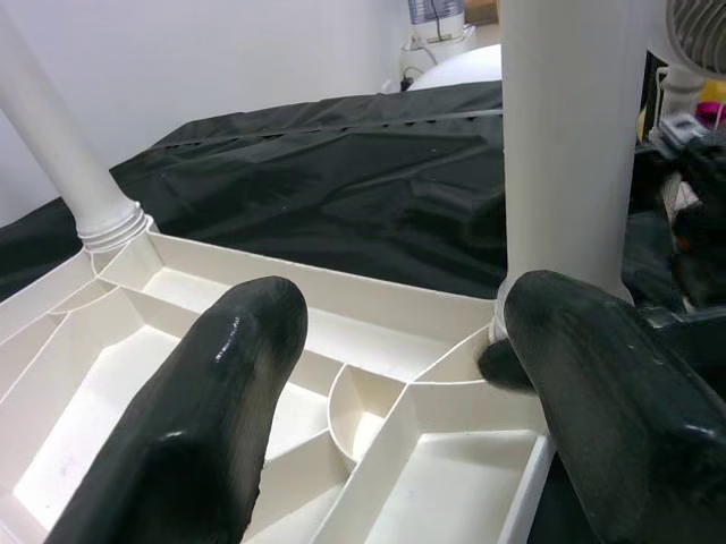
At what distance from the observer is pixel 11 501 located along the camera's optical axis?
0.684 feet

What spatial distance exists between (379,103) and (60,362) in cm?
37.9

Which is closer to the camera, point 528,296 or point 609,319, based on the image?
point 609,319

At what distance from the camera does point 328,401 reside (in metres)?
0.184

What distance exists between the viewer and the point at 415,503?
162mm

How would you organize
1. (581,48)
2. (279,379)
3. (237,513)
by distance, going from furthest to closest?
1. (581,48)
2. (279,379)
3. (237,513)

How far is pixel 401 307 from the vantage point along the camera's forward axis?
224mm

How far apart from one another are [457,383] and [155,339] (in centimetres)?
20.2

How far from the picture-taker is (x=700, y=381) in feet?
0.198

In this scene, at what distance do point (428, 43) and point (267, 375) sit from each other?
129.2cm

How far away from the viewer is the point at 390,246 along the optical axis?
29.3 centimetres

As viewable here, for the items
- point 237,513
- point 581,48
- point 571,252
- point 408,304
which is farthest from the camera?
point 408,304

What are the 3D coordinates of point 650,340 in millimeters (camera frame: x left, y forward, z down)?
(-39, 66, 9)

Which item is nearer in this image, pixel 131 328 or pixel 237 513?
pixel 237 513

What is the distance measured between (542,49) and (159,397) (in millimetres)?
119

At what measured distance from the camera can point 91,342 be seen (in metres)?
0.282

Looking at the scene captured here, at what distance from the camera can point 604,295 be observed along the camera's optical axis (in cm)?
7.9

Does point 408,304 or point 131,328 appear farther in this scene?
point 131,328

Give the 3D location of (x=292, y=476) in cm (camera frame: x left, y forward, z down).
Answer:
(3.0, 17.1, 7.5)

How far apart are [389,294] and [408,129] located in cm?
22.3

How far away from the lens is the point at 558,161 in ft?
0.435

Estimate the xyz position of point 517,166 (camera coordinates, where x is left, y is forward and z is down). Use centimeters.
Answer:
(-4.4, 14.1, -3.3)

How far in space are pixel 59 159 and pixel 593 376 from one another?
383 millimetres
